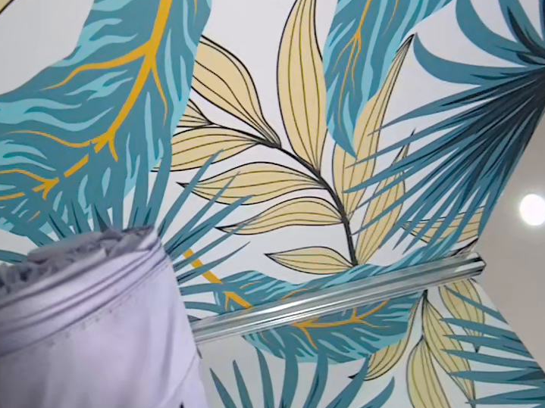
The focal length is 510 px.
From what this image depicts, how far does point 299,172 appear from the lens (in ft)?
2.552

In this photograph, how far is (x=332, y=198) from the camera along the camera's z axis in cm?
84.5

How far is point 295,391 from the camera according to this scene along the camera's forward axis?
0.895m

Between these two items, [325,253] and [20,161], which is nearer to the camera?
[20,161]

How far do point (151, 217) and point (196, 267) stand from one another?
0.148 m

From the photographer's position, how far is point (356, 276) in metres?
1.022

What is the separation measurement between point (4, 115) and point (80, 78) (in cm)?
9.3

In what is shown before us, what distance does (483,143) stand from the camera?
0.889 metres

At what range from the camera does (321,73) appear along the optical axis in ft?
2.212

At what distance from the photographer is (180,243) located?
78.2 cm

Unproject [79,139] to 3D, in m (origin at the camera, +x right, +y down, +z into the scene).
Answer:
(-0.228, -0.074, 0.582)

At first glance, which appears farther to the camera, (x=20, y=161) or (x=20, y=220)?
(x=20, y=220)

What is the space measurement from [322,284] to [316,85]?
422 millimetres

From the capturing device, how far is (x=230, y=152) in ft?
2.295

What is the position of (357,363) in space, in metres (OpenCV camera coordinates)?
(0.138, 0.264, 0.939)

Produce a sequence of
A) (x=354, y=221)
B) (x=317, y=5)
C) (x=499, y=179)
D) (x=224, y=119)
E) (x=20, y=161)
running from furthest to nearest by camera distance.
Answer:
(x=499, y=179), (x=354, y=221), (x=224, y=119), (x=317, y=5), (x=20, y=161)

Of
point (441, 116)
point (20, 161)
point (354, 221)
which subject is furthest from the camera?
point (354, 221)

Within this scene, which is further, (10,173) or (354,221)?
(354,221)

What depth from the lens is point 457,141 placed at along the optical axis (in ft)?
2.828

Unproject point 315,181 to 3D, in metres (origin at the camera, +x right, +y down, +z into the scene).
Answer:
(0.053, -0.027, 0.804)

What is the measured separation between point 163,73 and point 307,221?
1.212 feet

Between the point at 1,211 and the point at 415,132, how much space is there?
22.78 inches

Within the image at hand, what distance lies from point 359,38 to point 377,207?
12.17 inches
